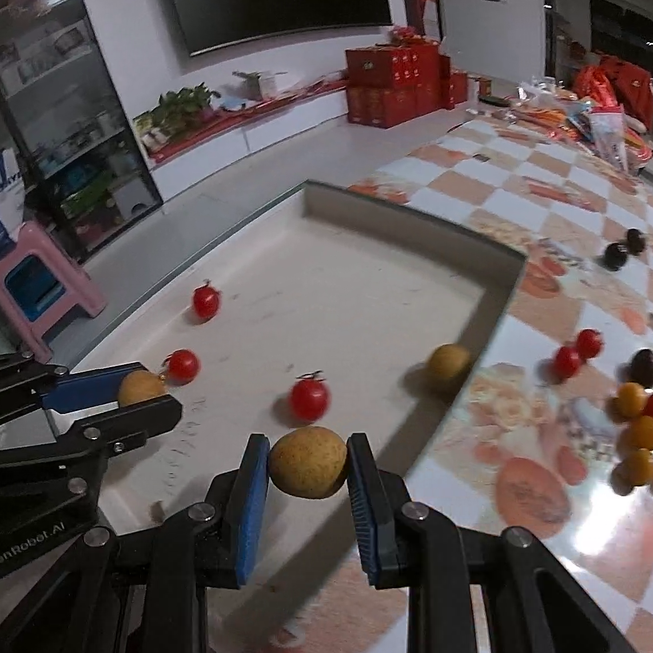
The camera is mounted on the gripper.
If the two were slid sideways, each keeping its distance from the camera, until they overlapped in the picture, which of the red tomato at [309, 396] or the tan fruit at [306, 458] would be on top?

the tan fruit

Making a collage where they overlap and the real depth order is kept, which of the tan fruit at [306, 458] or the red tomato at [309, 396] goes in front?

the tan fruit

